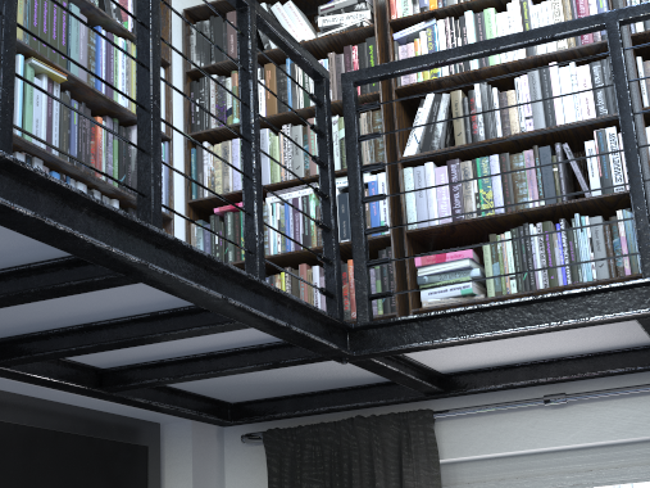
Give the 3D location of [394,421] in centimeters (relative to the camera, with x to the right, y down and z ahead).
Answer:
(25, 65, 417)

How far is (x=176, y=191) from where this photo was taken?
4513 millimetres

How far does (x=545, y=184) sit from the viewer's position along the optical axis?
3993 mm

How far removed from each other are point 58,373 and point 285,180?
1285mm

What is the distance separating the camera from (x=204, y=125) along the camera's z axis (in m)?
4.64

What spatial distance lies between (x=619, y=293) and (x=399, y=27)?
1.72 meters

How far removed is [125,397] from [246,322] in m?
1.05

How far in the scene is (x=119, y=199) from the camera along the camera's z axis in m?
3.63

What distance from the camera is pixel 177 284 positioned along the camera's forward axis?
98.9 inches

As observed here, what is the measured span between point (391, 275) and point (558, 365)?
0.68 metres

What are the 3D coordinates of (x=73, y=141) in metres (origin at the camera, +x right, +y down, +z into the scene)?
(-0.74, -0.30, 3.40)

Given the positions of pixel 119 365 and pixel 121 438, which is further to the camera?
pixel 121 438

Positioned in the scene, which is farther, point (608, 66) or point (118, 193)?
point (608, 66)

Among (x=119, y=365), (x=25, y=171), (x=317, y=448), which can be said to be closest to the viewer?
(x=25, y=171)

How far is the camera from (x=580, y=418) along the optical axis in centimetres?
399

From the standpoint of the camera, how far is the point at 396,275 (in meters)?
4.12

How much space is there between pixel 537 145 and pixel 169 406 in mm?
1625

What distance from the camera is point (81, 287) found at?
2533 mm

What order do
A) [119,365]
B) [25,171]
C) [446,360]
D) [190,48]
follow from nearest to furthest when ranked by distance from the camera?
[25,171], [119,365], [446,360], [190,48]

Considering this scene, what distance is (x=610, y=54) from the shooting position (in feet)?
10.8

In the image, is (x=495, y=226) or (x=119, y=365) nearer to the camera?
(x=119, y=365)

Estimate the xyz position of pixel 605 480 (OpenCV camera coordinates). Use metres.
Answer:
(1.00, 0.84, 4.02)

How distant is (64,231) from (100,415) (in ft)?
6.50
